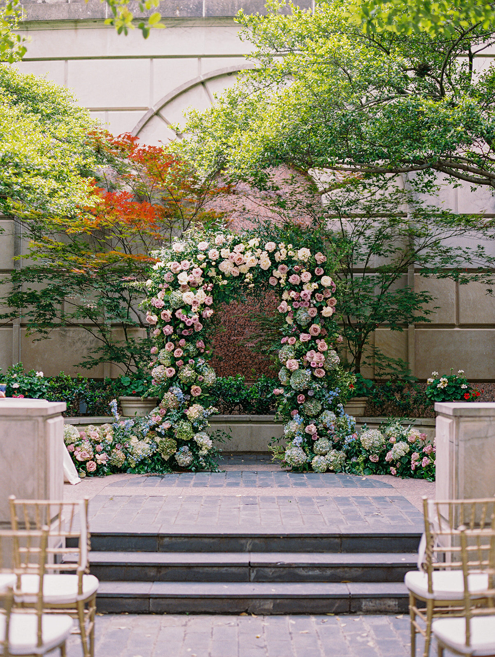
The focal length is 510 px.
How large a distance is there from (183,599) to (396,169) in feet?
21.8

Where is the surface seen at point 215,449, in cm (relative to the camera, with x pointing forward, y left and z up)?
(745, 47, -177)

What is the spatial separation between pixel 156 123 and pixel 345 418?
777cm

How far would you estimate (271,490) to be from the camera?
6121 millimetres

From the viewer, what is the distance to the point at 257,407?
9117 millimetres

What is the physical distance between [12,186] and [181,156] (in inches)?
124

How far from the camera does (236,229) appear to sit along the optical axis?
10.8 metres

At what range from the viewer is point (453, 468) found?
4.03m

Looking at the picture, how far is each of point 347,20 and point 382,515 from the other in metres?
6.62

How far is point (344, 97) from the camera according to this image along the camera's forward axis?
734cm

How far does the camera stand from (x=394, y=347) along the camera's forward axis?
421 inches

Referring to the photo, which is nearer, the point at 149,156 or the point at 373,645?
the point at 373,645

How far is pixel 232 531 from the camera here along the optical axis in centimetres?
460

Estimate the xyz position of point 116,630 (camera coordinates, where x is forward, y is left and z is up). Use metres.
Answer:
(3.82, 0.98, -2.25)

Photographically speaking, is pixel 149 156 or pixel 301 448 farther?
pixel 149 156

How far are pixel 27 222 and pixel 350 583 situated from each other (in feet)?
28.4

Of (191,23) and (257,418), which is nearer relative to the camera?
(257,418)

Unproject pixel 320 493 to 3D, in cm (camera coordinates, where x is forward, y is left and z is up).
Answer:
(595, -85, -192)

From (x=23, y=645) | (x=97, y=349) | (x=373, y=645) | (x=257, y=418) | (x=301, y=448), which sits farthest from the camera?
(x=97, y=349)

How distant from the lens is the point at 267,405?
9.14 m

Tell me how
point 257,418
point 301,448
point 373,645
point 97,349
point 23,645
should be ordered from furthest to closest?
point 97,349
point 257,418
point 301,448
point 373,645
point 23,645

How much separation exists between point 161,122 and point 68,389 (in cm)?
618

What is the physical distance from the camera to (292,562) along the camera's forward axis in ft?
14.3
